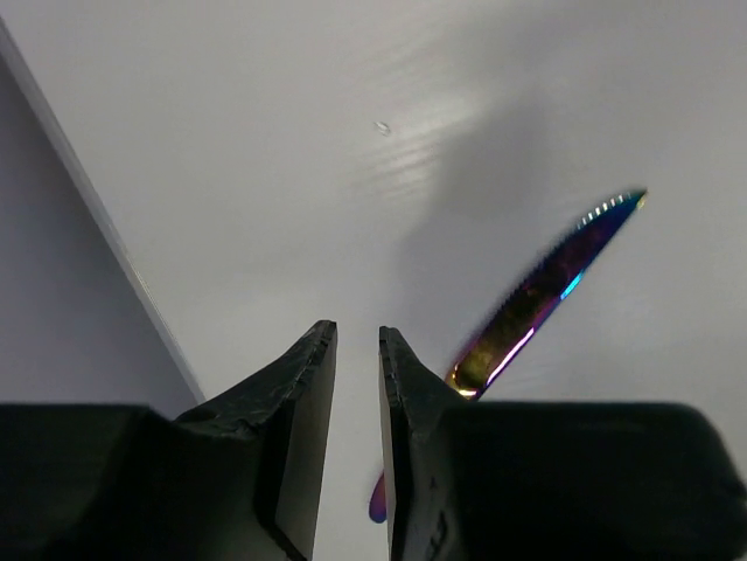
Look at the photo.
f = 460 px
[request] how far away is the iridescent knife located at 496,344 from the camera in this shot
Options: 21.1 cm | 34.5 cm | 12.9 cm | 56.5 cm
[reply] 21.1 cm
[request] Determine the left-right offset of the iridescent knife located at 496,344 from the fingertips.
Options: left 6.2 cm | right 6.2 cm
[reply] right 6.2 cm
